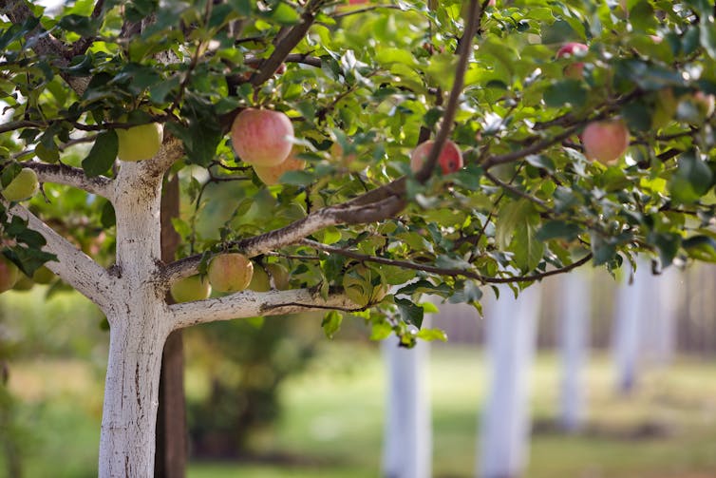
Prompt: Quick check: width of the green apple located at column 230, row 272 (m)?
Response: About 0.06 meters

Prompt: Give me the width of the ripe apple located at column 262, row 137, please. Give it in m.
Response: About 0.07 meters

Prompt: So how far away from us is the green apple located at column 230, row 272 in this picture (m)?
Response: About 1.65 meters

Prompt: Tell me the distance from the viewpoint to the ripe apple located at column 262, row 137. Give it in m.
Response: About 1.47 meters

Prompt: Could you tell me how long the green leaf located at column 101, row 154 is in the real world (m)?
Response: About 0.06 meters

